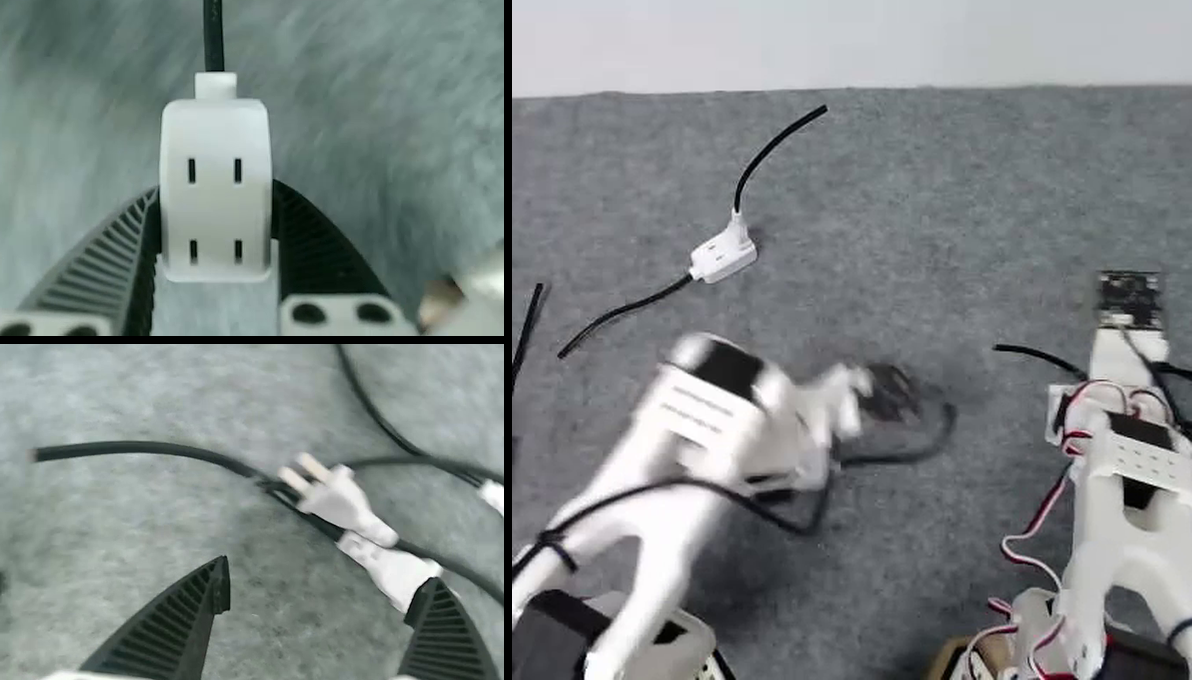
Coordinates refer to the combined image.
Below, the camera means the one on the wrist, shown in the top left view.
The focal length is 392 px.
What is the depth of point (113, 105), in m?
0.167
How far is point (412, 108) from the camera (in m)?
0.164
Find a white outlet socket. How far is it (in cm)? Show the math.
Position in the image: (215, 180)
Opposite edges: (216, 72), (216, 282)
Span in the image = 282 - 72 = 210 px
Actual span ≈ 5.9 cm
Depth = focal length · actual span / span in the image = 392 · 5.9 / 210 = 11.0 cm
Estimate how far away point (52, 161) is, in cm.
17.6
